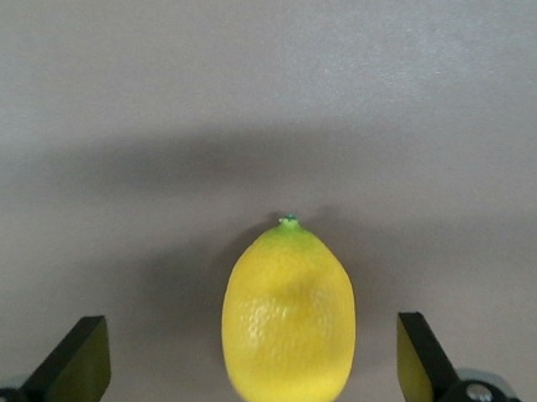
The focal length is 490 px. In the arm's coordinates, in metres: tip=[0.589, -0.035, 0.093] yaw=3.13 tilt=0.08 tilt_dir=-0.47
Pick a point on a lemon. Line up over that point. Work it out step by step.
Lemon: at (288, 318)
Going straight down, the gripper lands at: (267, 276)
Error right in the picture ≈ 0.009 m
Error up in the picture ≈ -0.016 m
Picture right, in the arm's axes = (cos(yaw), sin(yaw)) = (cos(3.13), sin(3.13)) = (-1.000, 0.012)
Picture up, in the arm's axes = (-sin(yaw), cos(yaw)) = (-0.012, -1.000)
Move = error right * picture right + error up * picture up = 0.009 * (-1.000, 0.012) + (-0.016) * (-0.012, -1.000) = (-0.009, 0.016) m
Goal = tip + move = (0.589, -0.035) + (-0.009, 0.016) = (0.580, -0.019) m
Distance to move = sqrt((-0.009)^2 + 0.016^2) = 0.018 m
Already lined up (within 0.02 m)? 0.018 < 0.02, so yes
